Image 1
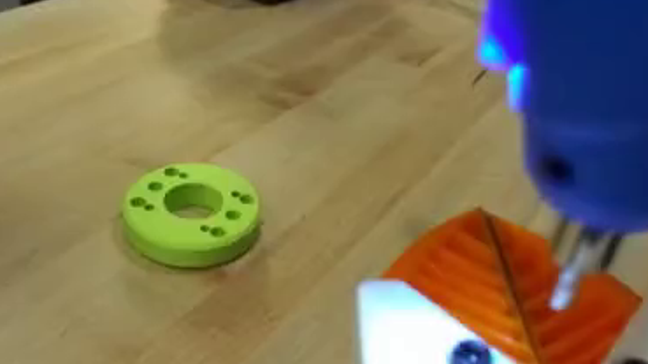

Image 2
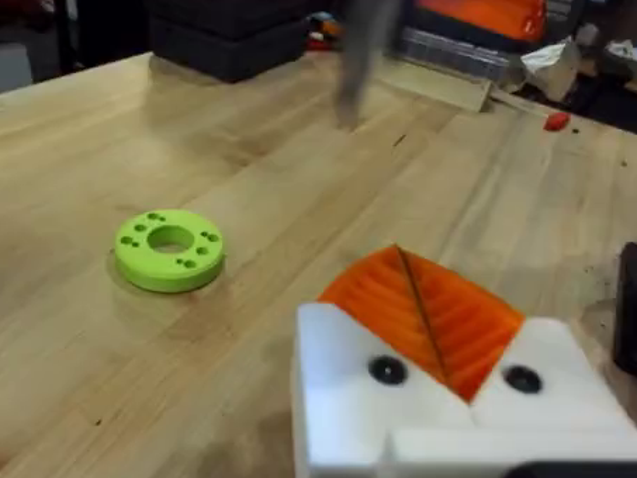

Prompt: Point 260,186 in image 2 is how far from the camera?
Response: About 54.0 centimeters

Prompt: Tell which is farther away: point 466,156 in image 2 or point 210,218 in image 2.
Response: Point 466,156 in image 2

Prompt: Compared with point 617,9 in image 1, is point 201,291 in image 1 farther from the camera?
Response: Yes

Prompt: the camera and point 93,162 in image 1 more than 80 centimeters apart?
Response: No

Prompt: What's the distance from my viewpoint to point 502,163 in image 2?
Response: About 69.7 centimeters

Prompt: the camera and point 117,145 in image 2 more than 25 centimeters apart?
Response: Yes

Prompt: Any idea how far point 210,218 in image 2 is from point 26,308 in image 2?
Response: About 18.1 centimeters

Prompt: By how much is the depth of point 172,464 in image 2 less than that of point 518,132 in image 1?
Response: 31.8 centimeters

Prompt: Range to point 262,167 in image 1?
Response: About 49.6 centimeters

